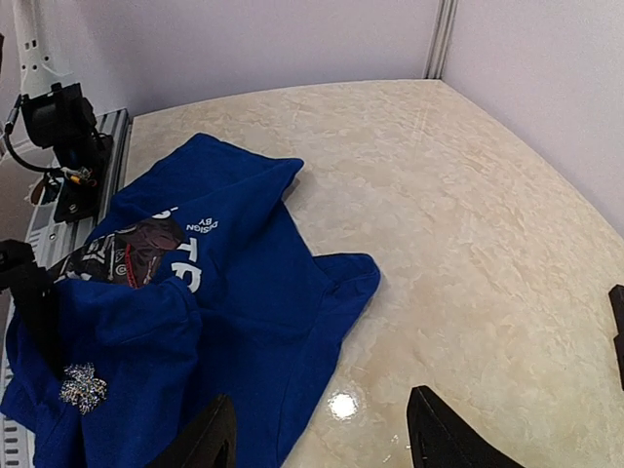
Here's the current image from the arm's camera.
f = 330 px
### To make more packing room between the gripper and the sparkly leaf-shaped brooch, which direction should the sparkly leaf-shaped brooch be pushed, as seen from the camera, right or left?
left

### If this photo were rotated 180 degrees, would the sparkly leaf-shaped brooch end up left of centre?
no

